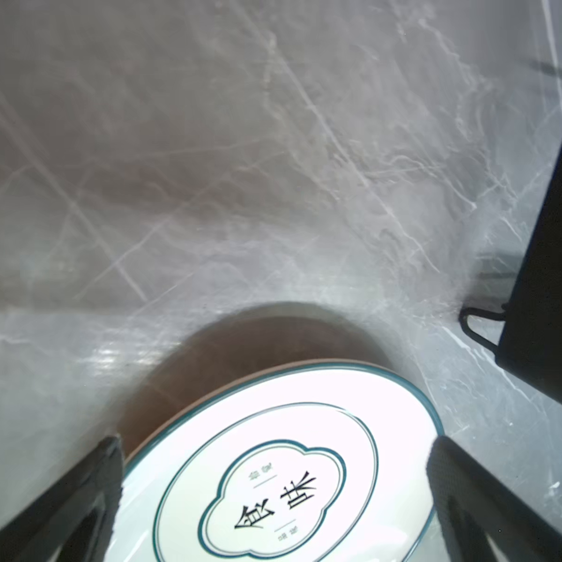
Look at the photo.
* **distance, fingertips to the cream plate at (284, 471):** 9 cm
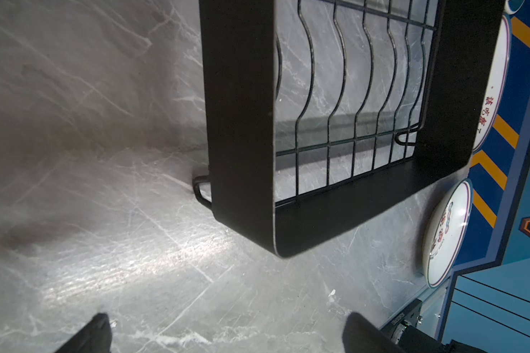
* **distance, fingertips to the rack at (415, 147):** 31 cm
